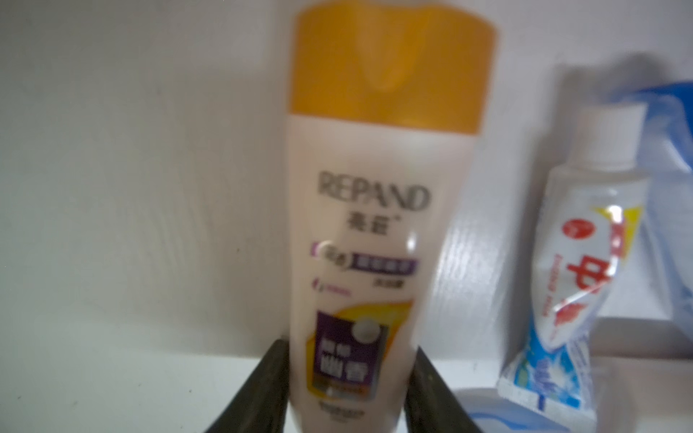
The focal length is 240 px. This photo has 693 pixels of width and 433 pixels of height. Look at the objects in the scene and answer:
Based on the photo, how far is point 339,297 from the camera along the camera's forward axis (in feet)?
0.207

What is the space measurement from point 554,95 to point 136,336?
15.5cm

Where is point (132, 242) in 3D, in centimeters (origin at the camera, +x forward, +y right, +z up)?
(7.9, -7.0, -0.8)

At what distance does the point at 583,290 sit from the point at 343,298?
0.067 metres

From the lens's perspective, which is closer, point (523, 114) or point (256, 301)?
point (523, 114)

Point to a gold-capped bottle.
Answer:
[375,225]

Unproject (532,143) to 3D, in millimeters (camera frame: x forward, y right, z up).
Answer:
(65, 50, 18)

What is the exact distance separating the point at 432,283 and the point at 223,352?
8.5 centimetres

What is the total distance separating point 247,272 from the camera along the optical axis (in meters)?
0.083

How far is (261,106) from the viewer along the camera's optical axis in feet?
0.210

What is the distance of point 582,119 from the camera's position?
62 millimetres

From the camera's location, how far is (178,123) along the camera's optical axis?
66mm

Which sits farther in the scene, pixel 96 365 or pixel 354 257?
pixel 96 365

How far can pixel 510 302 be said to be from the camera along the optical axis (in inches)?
3.40

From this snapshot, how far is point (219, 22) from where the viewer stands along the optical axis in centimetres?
5.7

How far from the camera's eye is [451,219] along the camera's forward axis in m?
0.073

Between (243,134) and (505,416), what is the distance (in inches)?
5.62
